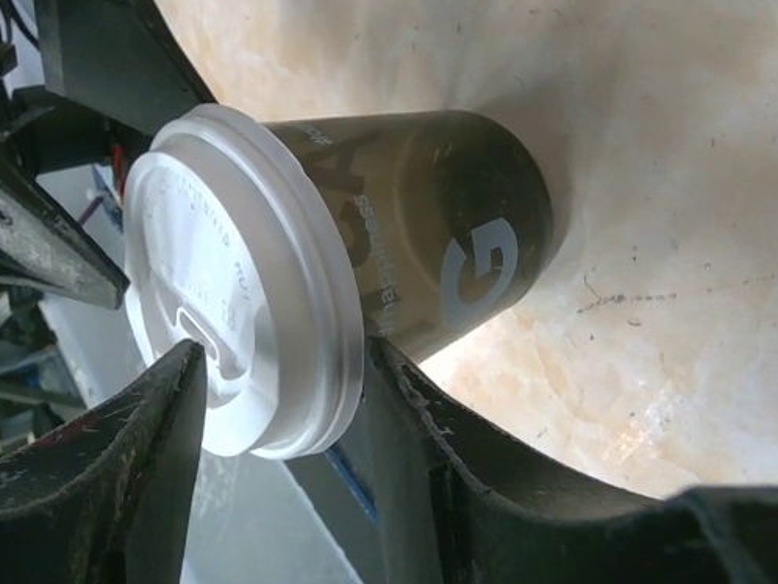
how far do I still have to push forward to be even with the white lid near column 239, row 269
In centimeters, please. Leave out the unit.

0.8

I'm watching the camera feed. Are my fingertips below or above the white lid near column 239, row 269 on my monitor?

below

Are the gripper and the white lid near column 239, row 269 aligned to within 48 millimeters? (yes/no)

yes

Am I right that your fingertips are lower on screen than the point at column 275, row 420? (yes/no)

no

